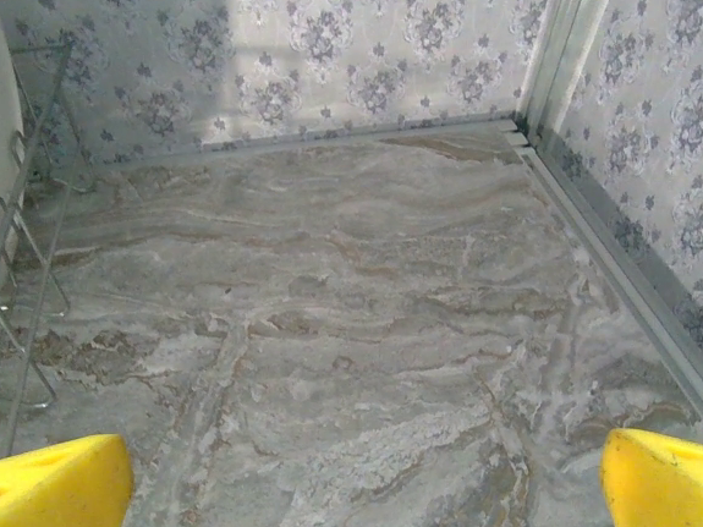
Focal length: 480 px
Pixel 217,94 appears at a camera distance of 0.495 meters.
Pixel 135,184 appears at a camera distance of 0.476 meters.
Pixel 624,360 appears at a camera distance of 0.344 meters.
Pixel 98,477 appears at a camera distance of 0.084 meters.
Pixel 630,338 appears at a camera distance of 0.357 meters.
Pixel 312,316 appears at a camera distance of 0.371 meters.
